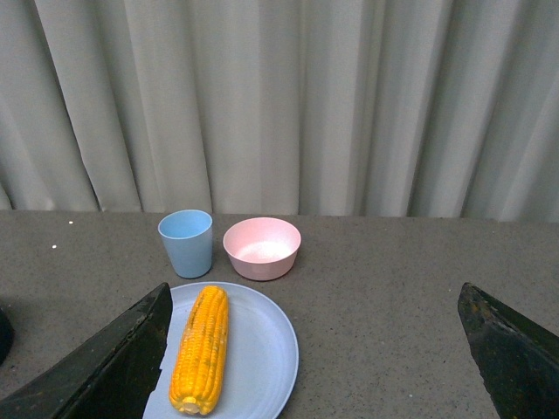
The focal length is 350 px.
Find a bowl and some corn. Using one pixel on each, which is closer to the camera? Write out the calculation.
Bowl: pixel (260, 244), depth ≈ 58.6 cm
Corn: pixel (196, 380), depth ≈ 32.5 cm
Compare the depths: 32.5 < 58.6
Answer: corn
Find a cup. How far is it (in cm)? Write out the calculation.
Location: (195, 261)
Opposite edges: (185, 209), (185, 278)
Span in pixels = 278 - 209 = 69 px
Physical span ≈ 10.3 cm
Distance = focal length × physical span / span in pixels = 350 × 10.3 / 69 = 52.2 cm
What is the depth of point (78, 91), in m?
0.551
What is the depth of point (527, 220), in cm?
66.7
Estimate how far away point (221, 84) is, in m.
0.570
